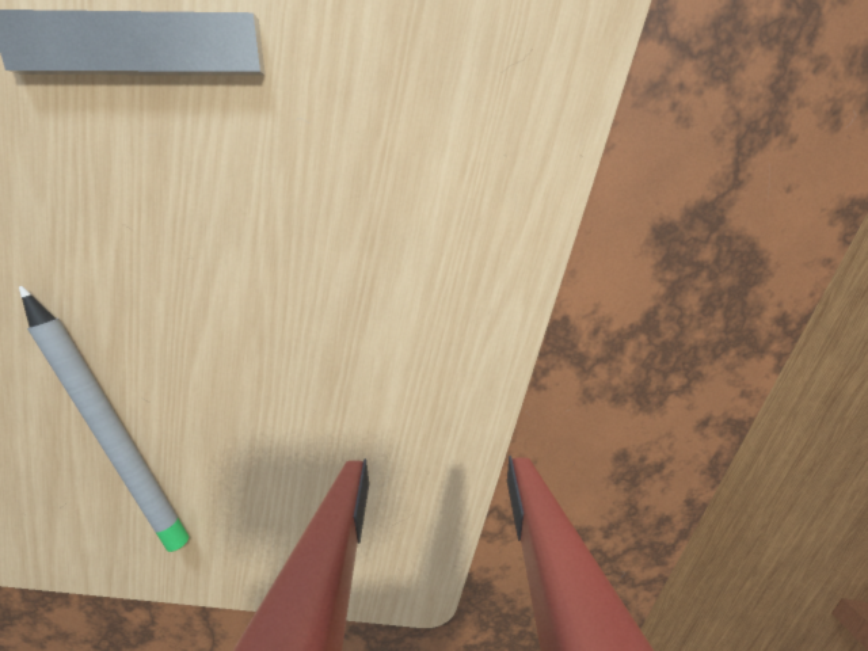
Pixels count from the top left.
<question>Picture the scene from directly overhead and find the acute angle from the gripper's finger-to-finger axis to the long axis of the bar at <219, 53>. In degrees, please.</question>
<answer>0</answer>
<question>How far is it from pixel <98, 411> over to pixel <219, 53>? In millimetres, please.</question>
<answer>146</answer>
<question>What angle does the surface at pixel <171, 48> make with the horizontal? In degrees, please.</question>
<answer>0</answer>
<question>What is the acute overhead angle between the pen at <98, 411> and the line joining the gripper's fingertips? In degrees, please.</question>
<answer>75</answer>
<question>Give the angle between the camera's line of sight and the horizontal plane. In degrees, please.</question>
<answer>71</answer>
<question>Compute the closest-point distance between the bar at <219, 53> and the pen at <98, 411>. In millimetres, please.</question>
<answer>73</answer>
